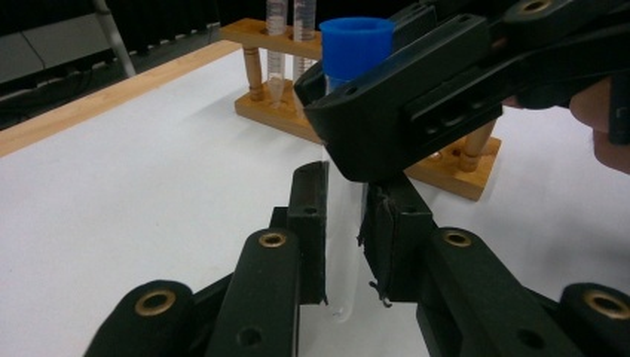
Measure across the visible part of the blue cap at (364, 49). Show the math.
True span ≈ 1.4 cm
Endpoints: (323, 49), (391, 49)
Span in pixels = 391 - 323 = 68 px
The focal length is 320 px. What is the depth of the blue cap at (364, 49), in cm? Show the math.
Distance from the camera = focal length · true span / span in pixels = 320 · 1.4 / 68 = 6.6 cm
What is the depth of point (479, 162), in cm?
24.8
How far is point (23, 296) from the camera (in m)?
0.189
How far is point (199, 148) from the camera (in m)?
0.292
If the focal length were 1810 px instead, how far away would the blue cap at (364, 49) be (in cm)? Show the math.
Distance from the camera = focal length · true span / span in pixels = 1810 · 1.4 / 68 = 37.3 cm
